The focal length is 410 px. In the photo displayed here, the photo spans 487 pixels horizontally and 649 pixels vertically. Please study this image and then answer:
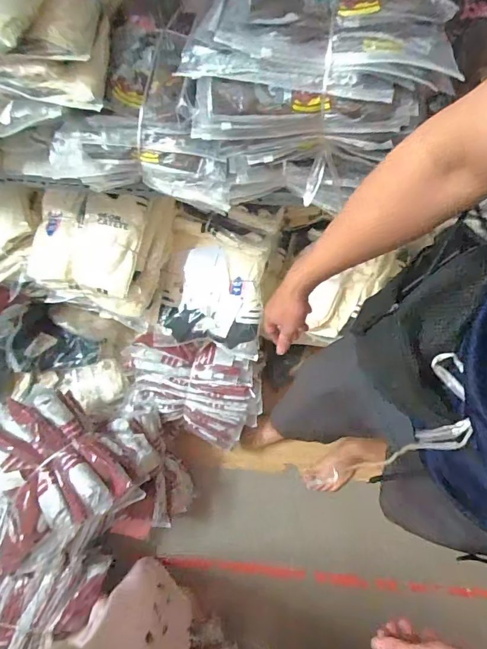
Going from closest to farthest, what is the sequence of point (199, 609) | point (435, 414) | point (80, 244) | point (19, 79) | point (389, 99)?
point (435, 414), point (389, 99), point (19, 79), point (80, 244), point (199, 609)

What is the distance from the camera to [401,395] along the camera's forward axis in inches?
16.68

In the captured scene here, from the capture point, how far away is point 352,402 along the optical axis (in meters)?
0.545

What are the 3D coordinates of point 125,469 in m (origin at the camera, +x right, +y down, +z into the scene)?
(-0.273, 0.336, 0.959)

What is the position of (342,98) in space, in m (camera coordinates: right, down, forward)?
(0.114, -0.261, 0.478)

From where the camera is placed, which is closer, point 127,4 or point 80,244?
point 127,4

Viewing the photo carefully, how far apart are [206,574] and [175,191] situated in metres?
1.013

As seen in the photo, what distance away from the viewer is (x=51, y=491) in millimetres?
884

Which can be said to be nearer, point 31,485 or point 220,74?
point 220,74

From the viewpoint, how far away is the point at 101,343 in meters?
1.227

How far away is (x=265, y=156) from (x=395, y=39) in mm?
190

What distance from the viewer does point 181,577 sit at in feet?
3.628

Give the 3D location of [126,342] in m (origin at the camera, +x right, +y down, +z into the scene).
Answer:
(-0.380, 0.059, 1.347)

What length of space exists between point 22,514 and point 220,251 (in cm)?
73.4

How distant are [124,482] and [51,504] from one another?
5.89 inches

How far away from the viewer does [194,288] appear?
99.5cm

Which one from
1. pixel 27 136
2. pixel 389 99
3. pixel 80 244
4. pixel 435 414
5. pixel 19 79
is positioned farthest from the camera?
pixel 80 244

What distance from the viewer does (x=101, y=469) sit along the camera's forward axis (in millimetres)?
921

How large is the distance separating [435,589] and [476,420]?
1.021m

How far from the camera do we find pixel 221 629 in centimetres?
107.2

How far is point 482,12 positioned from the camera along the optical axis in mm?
583

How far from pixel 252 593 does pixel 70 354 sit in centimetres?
84.1
